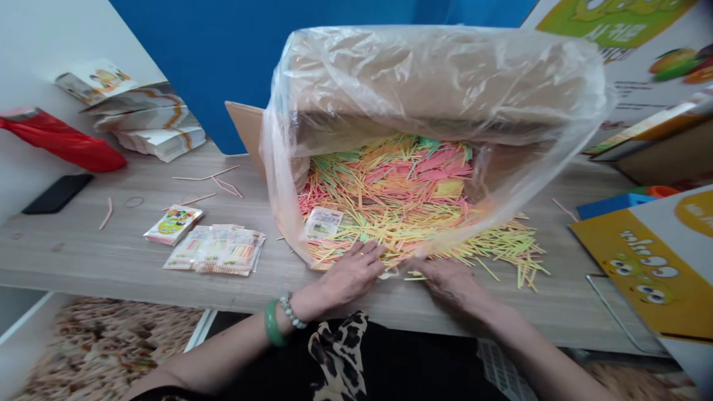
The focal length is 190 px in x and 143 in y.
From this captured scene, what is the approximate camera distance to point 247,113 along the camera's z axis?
10.67 inches

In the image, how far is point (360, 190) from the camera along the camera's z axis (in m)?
0.46

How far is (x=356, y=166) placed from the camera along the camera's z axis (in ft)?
1.55

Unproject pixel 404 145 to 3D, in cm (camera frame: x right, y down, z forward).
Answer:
(11.1, -17.5, 47.3)

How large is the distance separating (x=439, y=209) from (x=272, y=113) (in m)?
0.42

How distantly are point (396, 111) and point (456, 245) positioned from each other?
34.9 centimetres

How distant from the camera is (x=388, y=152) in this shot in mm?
471

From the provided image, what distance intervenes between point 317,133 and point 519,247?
1.730 feet

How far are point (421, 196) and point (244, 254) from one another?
1.383 ft

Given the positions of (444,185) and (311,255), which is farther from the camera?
(444,185)

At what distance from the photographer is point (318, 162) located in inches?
17.76

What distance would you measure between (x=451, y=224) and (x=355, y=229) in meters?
0.21

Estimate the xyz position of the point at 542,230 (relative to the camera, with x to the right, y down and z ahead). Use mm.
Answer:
(438, 94, 508)

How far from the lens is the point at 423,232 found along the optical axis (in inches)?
16.19

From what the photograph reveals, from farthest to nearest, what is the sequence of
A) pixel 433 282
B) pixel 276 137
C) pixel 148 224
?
pixel 148 224 > pixel 433 282 > pixel 276 137

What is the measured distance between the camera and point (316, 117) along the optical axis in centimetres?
24.6

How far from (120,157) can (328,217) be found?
665 mm

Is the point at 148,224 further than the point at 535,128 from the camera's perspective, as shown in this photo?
Yes

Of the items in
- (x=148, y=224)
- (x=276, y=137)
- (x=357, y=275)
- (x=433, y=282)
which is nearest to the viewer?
(x=276, y=137)

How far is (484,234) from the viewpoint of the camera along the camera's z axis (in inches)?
18.64

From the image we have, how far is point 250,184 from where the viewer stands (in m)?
0.50

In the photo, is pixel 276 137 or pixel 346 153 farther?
pixel 346 153

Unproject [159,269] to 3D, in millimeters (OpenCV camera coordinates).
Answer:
(-387, 181, 326)
